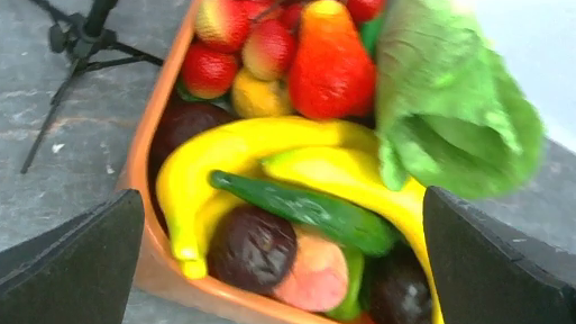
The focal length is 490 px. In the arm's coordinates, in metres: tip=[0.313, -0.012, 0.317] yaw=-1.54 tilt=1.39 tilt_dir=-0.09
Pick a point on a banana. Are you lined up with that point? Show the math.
Banana: pixel (337, 170)
Spot straight below the gripper: (82, 312)
Error right in the image ≈ 0.093 m
Error up in the image ≈ 0.061 m
Image right, in the arm's axes = (cos(yaw), sin(yaw)) = (cos(-1.54), sin(-1.54)) = (0.031, -1.000)
Image up, in the arm's axes = (-sin(yaw), cos(yaw)) = (1.000, 0.031)
Move = error right · image right + error up · image up = 0.093 · (0.031, -1.000) + 0.061 · (1.000, 0.031) = (0.064, -0.091) m
Target = tip + move = (0.313, -0.012) + (0.064, -0.091) = (0.377, -0.103) m
Length of the move = √(0.064² + (-0.091)²) = 0.111 m
Lined up (within 0.02 m)? 0.111 ≥ 0.02, so no
